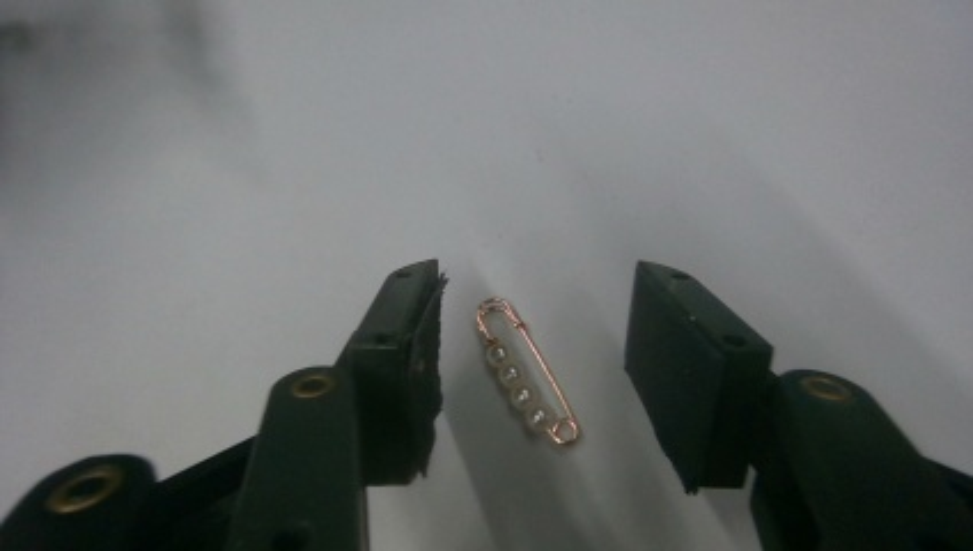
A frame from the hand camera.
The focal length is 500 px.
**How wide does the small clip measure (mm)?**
11

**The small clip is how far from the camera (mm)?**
109

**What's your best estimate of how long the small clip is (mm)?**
38

